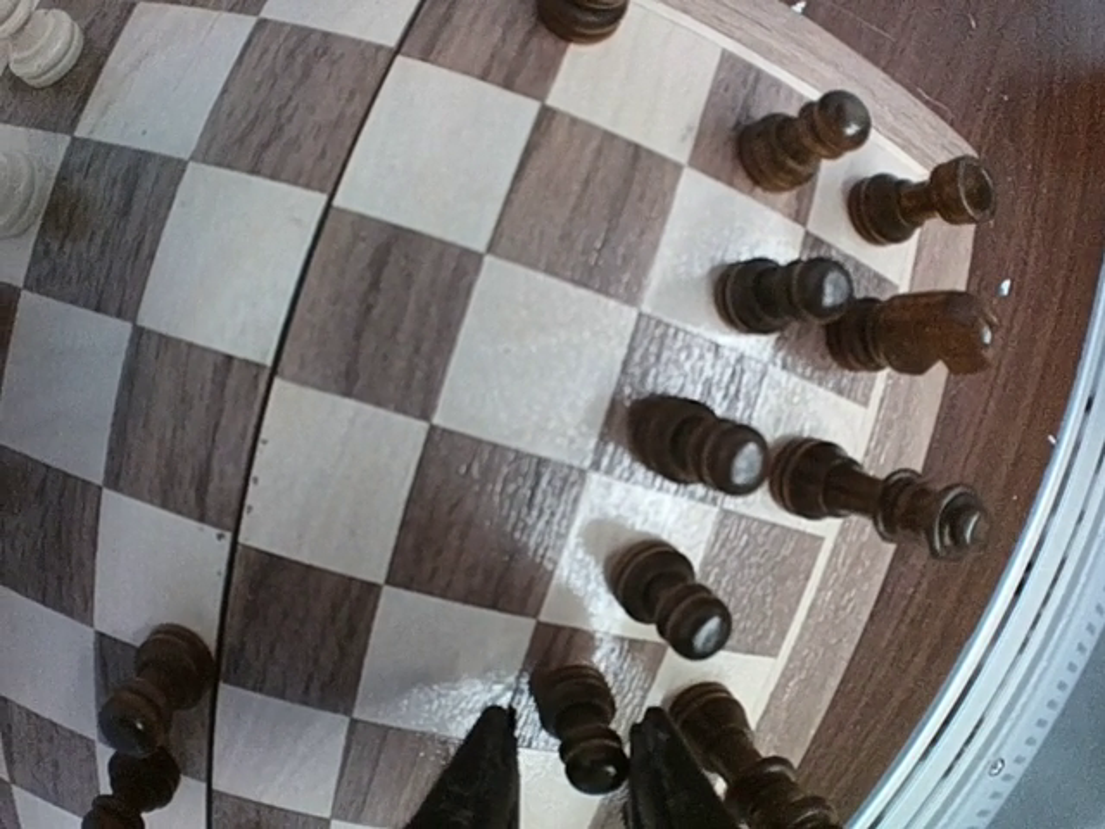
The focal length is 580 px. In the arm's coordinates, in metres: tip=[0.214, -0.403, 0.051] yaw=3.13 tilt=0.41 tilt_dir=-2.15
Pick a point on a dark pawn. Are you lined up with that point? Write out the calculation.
Dark pawn: at (658, 591)
Spot straight below the gripper: (570, 722)
Offset right in the image ≈ 0.016 m
Offset up in the image ≈ 0.024 m
Image right, in the arm's axes = (cos(yaw), sin(yaw)) = (cos(3.13), sin(3.13)) = (-1.000, 0.012)
Image up, in the arm's axes = (-sin(yaw), cos(yaw)) = (-0.012, -1.000)
Move = offset right × image right + offset up × image up = 0.016 × (-1.000, 0.012) + 0.024 × (-0.012, -1.000) = (-0.016, -0.024) m
New position = tip + move = (0.214, -0.403) + (-0.016, -0.024) = (0.198, -0.427) m
Distance to move = √((-0.016)² + (-0.024)²) = 0.029 m
Lined up (within 0.02 m)? 0.029 ≥ 0.02, so no
